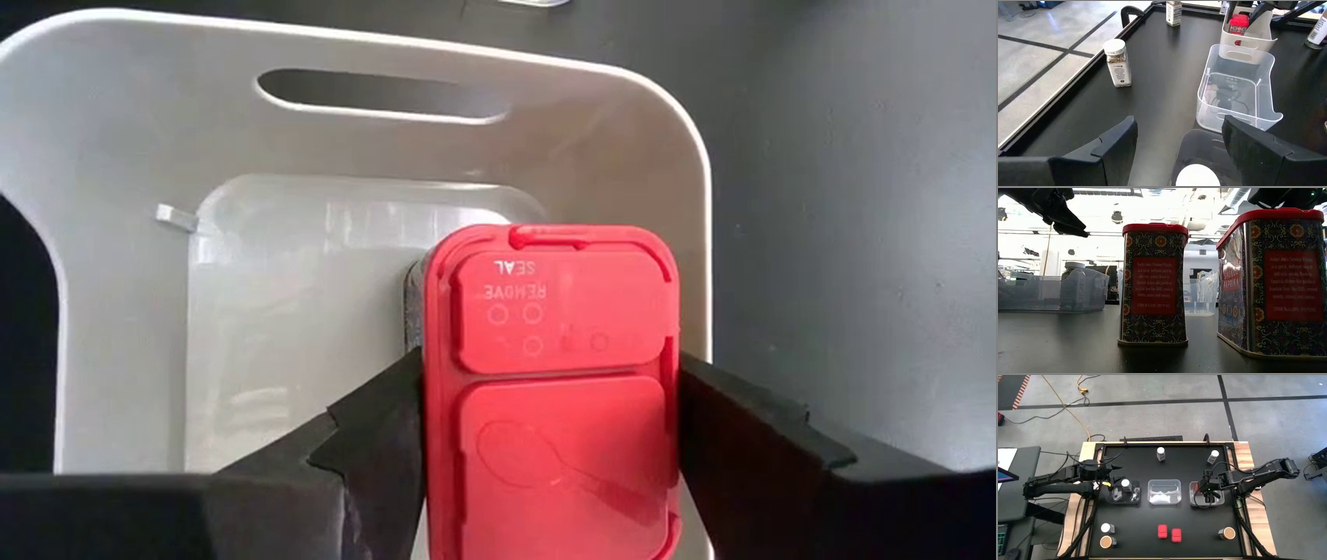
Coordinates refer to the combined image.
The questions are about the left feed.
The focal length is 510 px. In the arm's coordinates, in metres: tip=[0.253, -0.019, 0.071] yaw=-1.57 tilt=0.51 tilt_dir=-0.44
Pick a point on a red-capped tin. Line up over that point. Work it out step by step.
Red-capped tin: pixel (554, 388)
Going straight down, the gripper lands at: (559, 370)
Error right in the image ≈ -0.008 m
Error up in the image ≈ -0.002 m
Image right, in the arm's axes = (cos(yaw), sin(yaw)) = (cos(-1.57), sin(-1.57)) = (0.001, -1.000)
Image up, in the arm's axes = (-sin(yaw), cos(yaw)) = (1.000, 0.001)
Move = error right × image right + error up × image up = -0.008 × (0.001, -1.000) + (-0.002) × (1.000, 0.001) = (-0.002, 0.008) m
Target = tip + move = (0.253, -0.019) + (-0.002, 0.008) = (0.251, -0.011) m
Distance to move = √((-0.002)² + 0.008²) = 0.008 m
Already lined up (within 0.02 m)? 0.008 < 0.02, so yes
